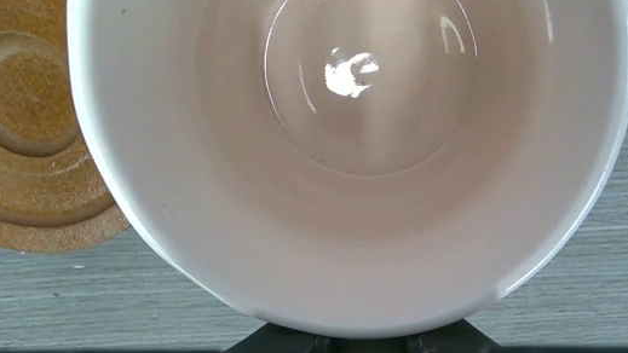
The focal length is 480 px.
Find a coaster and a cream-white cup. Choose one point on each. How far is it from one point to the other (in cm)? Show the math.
Coaster: at (58, 207), depth ≈ 16.7 cm
Cream-white cup: at (356, 122), depth ≈ 15.2 cm
Difference across the image ≈ 11.0 cm
Depth difference = 16.7 - 15.2 = 1.5 cm
Total distance = sqrt(difference across the image^2 + depth difference^2) = sqrt(11.0^2 + 1.5^2) = 11.1 cm
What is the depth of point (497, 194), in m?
0.106
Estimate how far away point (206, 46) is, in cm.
11.2
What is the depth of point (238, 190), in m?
0.105
